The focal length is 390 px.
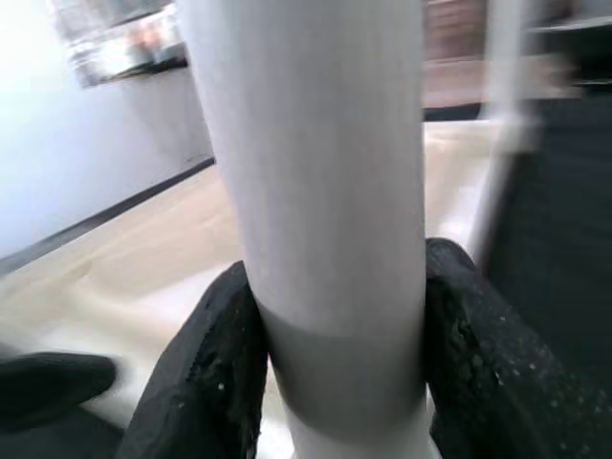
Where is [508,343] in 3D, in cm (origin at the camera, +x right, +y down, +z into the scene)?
(3.0, 1.8, 5.8)

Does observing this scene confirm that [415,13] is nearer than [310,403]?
Yes

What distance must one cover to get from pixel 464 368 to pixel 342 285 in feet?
0.079

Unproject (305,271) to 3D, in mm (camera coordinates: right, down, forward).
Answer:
(0, 7, 62)

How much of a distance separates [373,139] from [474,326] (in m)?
0.033

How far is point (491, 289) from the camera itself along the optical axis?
0.068 metres

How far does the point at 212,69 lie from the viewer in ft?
0.187

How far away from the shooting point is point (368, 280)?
0.062 m

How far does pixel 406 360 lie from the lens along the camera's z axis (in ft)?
0.236

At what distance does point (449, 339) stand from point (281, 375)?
3.4 centimetres

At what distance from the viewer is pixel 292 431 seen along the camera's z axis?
88mm

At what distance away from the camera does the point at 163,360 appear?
0.212ft

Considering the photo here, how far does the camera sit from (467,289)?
0.066m

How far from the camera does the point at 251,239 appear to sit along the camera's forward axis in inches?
2.58

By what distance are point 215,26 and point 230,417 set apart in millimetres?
59

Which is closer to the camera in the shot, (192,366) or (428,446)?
(192,366)

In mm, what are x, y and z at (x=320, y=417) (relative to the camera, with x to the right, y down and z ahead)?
(3, 38, 77)

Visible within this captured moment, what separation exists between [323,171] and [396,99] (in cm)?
1.5

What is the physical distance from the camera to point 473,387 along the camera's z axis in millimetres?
61
